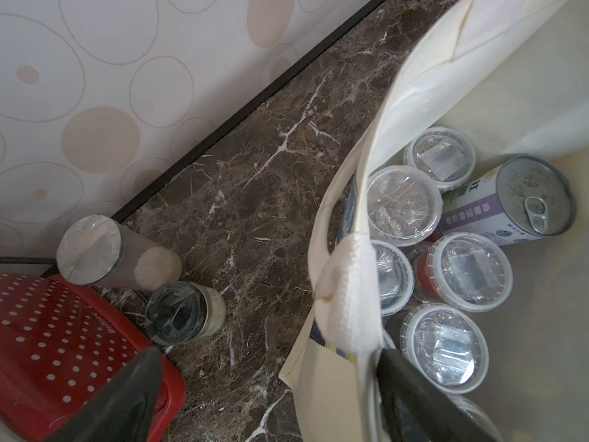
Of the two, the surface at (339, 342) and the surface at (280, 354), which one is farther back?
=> surface at (280, 354)
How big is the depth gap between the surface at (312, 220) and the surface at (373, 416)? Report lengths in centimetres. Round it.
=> 32
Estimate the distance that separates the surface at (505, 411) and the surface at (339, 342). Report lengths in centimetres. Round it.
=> 28
